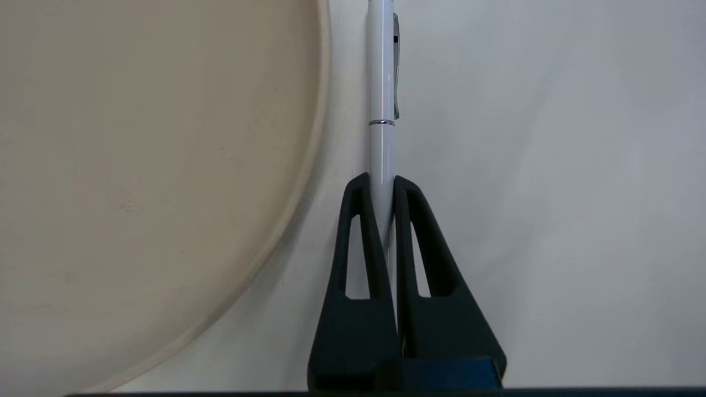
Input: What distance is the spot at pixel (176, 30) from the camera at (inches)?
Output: 4.6 inches
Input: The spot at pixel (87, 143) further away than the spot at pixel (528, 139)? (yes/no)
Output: No
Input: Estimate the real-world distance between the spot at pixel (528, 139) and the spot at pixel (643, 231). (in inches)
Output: 2.7 inches
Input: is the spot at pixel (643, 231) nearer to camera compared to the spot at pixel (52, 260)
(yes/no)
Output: No
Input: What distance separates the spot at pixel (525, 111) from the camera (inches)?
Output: 5.6 inches
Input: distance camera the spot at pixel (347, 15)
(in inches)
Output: 5.1 inches
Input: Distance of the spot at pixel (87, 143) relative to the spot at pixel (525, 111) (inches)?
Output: 6.3 inches
